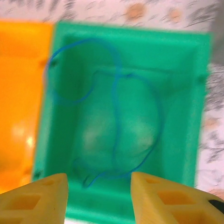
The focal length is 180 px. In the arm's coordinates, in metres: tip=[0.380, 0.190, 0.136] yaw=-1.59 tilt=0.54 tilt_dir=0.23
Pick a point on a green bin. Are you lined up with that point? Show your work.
Green bin: at (133, 40)
Where the gripper would land: (113, 151)
Error right in the picture: about 0.021 m
Error up in the picture: about 0.093 m
Picture right, in the arm's axes = (cos(yaw), sin(yaw)) = (cos(-1.59), sin(-1.59)) = (-0.019, -1.000)
Picture up, in the arm's axes = (-sin(yaw), cos(yaw)) = (1.000, -0.019)
Move = error right * picture right + error up * picture up = 0.021 * (-0.019, -1.000) + 0.093 * (1.000, -0.019) = (0.093, -0.023) m
Target = tip + move = (0.380, 0.190) + (0.093, -0.023) = (0.473, 0.167) m
Length of the move = sqrt(0.093^2 + (-0.023)^2) = 0.096 m
Lined up (within 0.02 m)? 0.096 >= 0.02, so no
